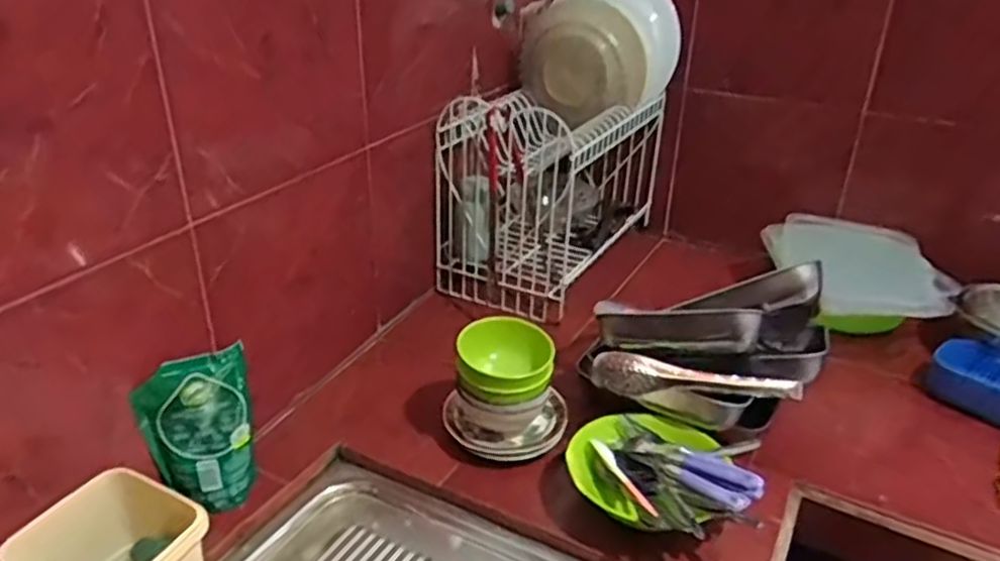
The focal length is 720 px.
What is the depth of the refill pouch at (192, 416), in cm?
73.1
